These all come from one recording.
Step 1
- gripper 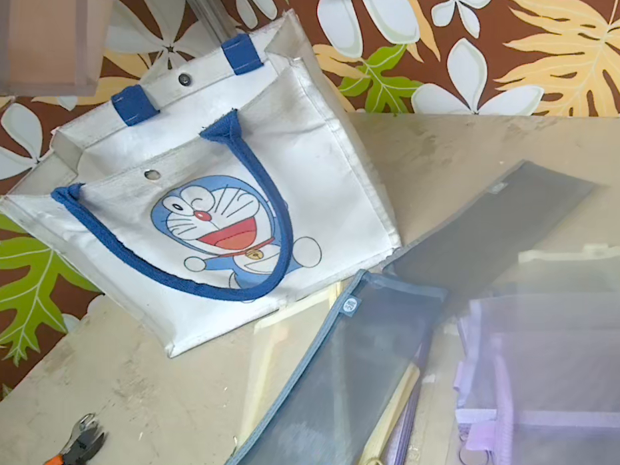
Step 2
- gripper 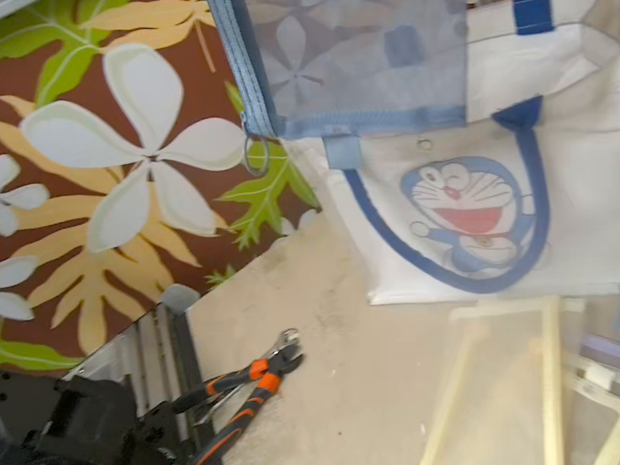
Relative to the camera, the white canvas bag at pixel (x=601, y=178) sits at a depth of 32.9 cm.
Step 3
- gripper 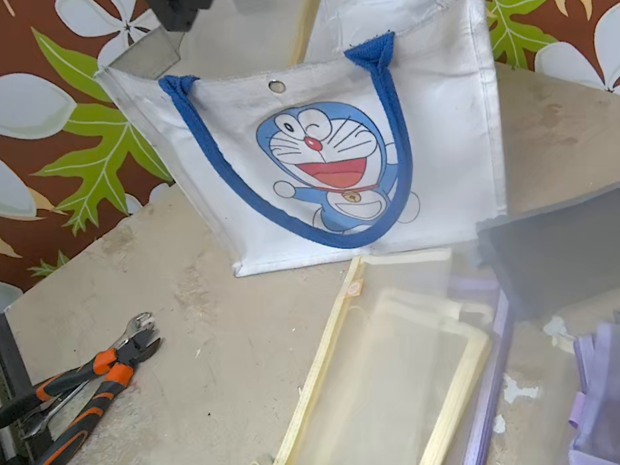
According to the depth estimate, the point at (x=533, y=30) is 58.6 cm from the camera.
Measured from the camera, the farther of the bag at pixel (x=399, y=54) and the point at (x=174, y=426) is the point at (x=174, y=426).
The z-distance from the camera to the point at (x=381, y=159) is 40.1 cm.
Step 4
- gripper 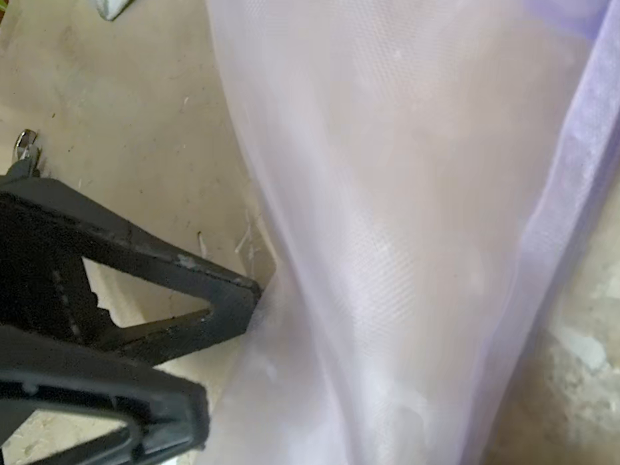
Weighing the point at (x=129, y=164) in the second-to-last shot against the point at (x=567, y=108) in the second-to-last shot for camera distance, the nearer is the point at (x=567, y=108) in the second-to-last shot.
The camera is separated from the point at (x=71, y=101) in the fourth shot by 31.8 cm.
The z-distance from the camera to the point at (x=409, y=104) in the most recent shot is 12.2 cm.
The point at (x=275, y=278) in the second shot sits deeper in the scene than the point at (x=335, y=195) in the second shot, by 23.3 cm.
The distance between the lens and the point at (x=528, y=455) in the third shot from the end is 34.4 cm.
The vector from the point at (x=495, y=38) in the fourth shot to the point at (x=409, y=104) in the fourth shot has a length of 2.7 cm.
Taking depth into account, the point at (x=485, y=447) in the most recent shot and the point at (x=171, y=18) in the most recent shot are 22.8 cm apart.
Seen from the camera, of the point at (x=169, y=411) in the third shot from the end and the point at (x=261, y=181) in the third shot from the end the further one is the point at (x=261, y=181) in the third shot from the end.
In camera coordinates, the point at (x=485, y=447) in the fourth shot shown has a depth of 9.3 cm.
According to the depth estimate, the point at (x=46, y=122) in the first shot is 76.5 cm from the camera.
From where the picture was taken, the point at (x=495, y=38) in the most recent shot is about 10.7 cm away.
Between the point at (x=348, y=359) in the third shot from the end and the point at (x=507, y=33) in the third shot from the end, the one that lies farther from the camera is the point at (x=348, y=359) in the third shot from the end.
